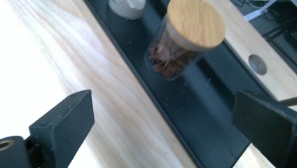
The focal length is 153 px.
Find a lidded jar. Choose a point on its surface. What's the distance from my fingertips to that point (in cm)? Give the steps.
Where the fingertips would meet: at (160, 93), depth: about 11.2 cm
Lidded jar: at (185, 40), depth: about 14.3 cm
Ahead = object depth - fingertip depth = 14.3 - 11.2 = 3.1 cm
Right of the fingertips: about 2.7 cm
Down from the fingertips: about -4.8 cm
Total distance = sqrt(ahead^2 + right^2 + down^2) = sqrt(3.1^2 + 2.7^2 + (-4.8)^2) = 6.3 cm
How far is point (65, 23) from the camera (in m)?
0.22
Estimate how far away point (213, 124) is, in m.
0.22
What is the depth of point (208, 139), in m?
0.21
